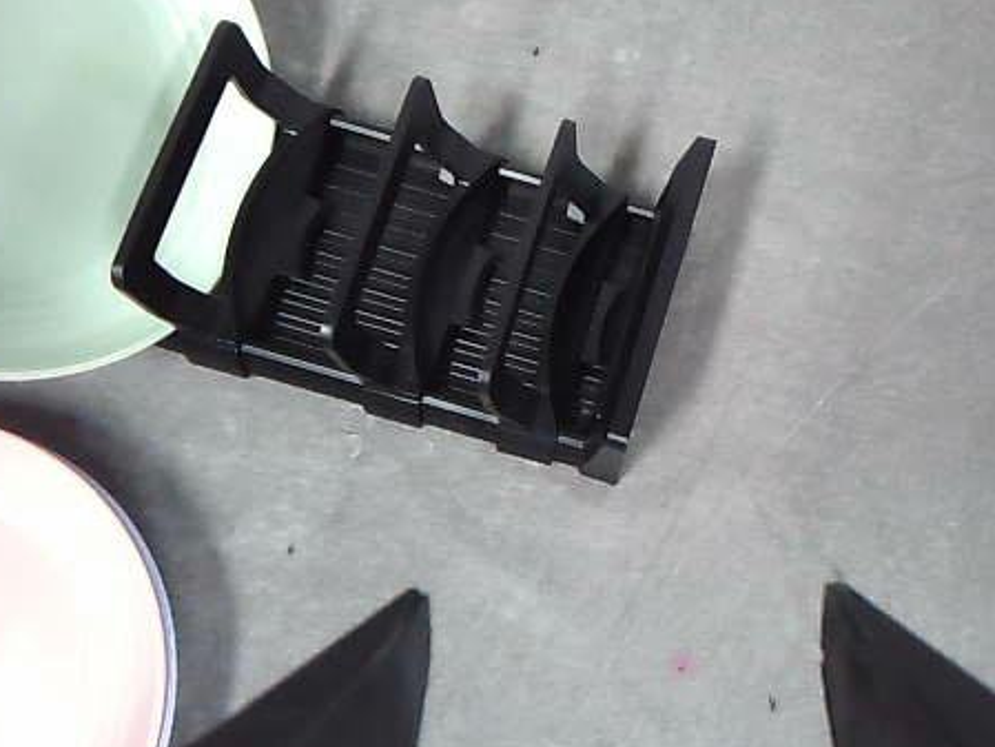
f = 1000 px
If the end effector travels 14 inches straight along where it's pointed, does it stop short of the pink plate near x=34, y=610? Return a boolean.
false
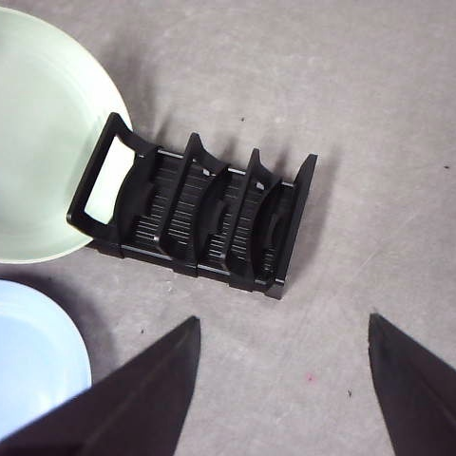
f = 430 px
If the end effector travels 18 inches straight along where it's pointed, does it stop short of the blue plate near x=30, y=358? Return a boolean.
false
